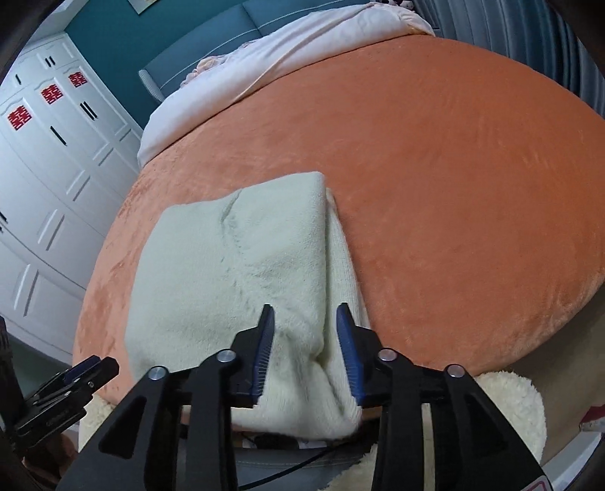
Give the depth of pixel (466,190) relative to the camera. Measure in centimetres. 21.0 cm
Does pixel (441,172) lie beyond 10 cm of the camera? yes
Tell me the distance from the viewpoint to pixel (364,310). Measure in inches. 6.8 in
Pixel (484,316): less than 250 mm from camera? yes
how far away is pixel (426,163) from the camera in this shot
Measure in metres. 0.252 m
